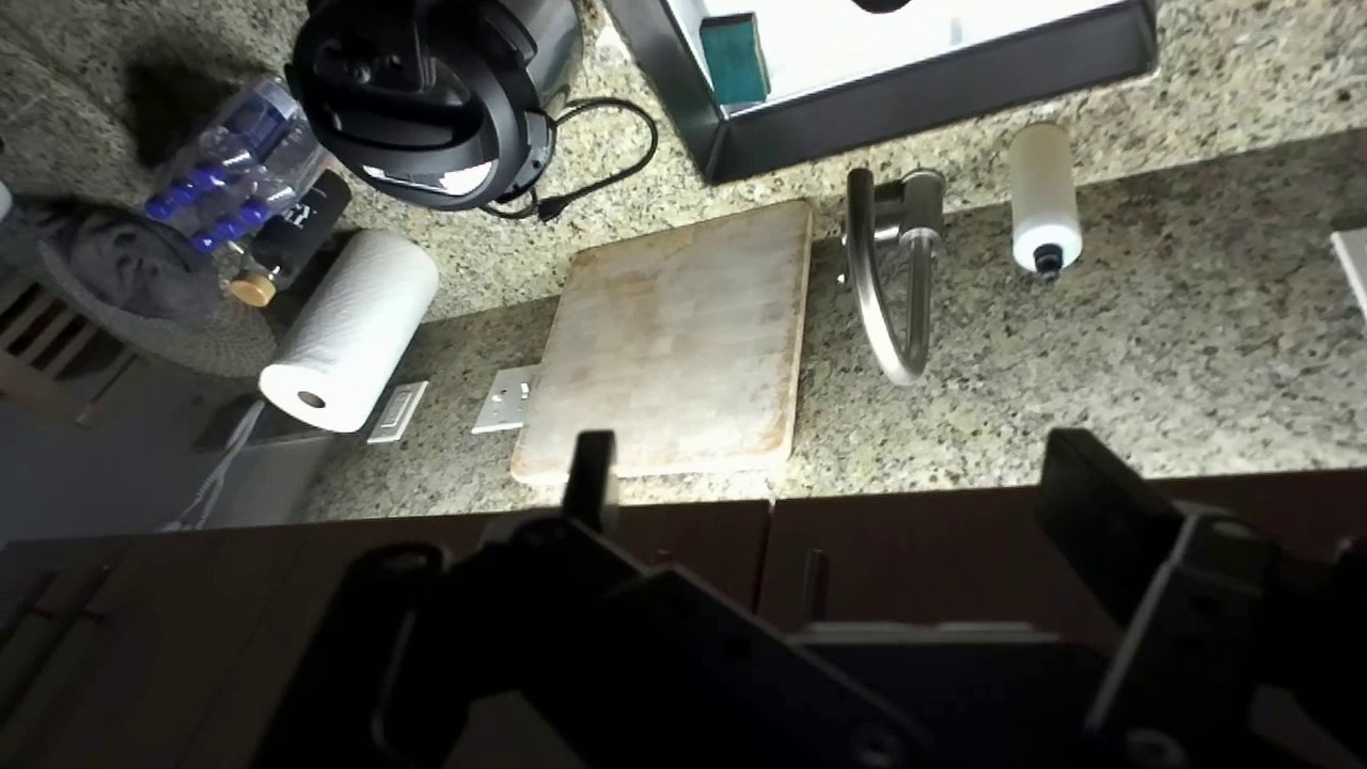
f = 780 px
Q: What is the longest dimension of the paper towel roll at [325, 377] in cm? Leave out the unit.
A: 31.9
